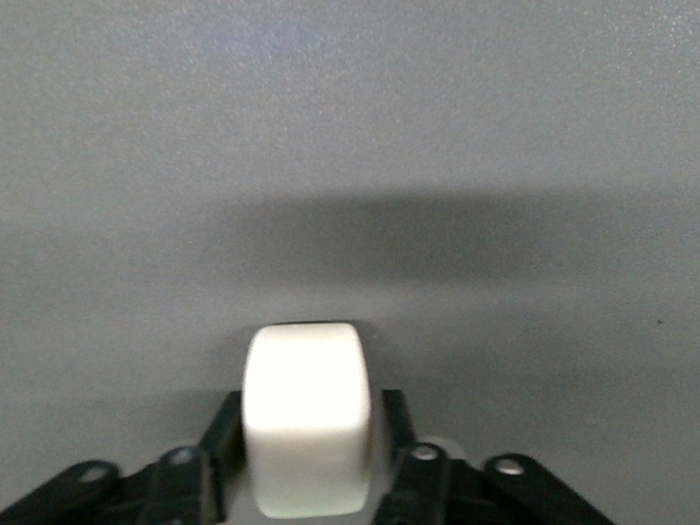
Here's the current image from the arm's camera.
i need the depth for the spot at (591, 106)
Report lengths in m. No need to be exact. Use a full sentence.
The camera sees the spot at (591, 106) at a depth of 0.15 meters.

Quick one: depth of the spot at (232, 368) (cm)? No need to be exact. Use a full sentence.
The spot at (232, 368) has a depth from the camera of 16 centimeters.

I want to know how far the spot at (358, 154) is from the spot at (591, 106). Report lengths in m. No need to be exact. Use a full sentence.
The straight-line distance between the spot at (358, 154) and the spot at (591, 106) is 0.07 meters.

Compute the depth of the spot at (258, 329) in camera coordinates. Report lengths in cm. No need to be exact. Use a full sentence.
The camera sees the spot at (258, 329) at a depth of 16 centimeters.

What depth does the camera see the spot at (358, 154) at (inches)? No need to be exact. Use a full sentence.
Along the camera's viewing axis, the spot at (358, 154) is 6 inches out.

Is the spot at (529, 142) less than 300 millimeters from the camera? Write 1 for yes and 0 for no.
1

